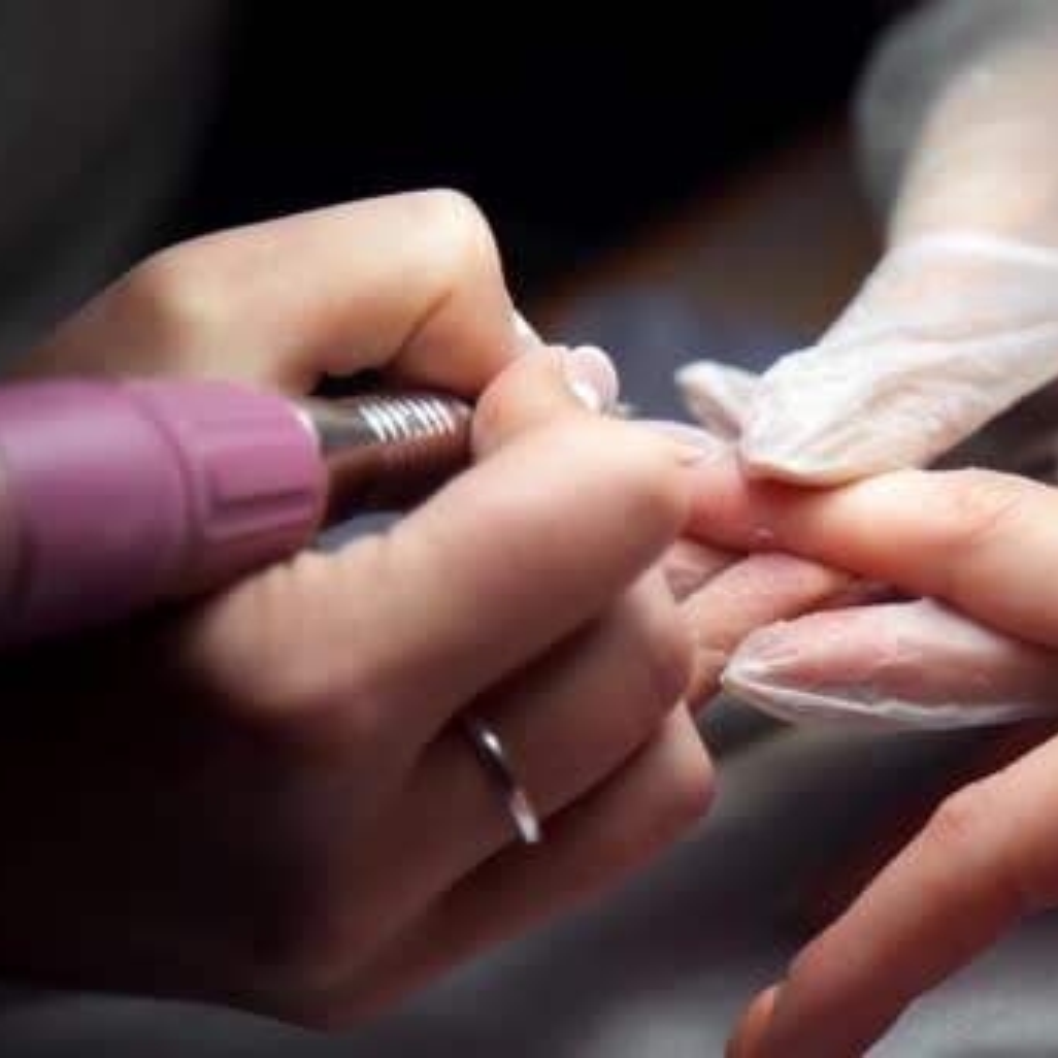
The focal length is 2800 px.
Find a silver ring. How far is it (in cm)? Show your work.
Location: (505, 778)
Endpoints: (468, 713), (536, 842)
Size in pixels = √((536 - 468)² + (842 - 713)²) = 146 px
Real size ≈ 1.8 cm
Depth = focal length × real size / size in pixels = 2800 × 1.8 / 146 = 34.5 cm
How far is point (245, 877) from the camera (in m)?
0.33
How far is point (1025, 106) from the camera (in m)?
0.49
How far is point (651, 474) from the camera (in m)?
0.34
